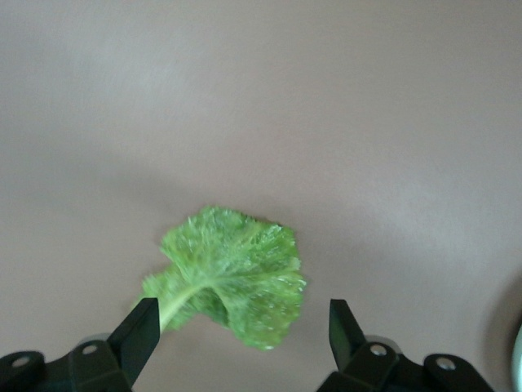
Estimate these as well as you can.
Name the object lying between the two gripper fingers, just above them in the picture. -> A lettuce leaf.
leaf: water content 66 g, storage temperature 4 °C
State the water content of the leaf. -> The leaf's water content is 66 g.
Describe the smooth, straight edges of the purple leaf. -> The leaf is green rather than purple, and its edges are ruffled and uneven.
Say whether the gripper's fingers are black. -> Yes, they are black.
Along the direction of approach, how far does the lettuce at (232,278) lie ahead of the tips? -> roughly 10.6 centimetres
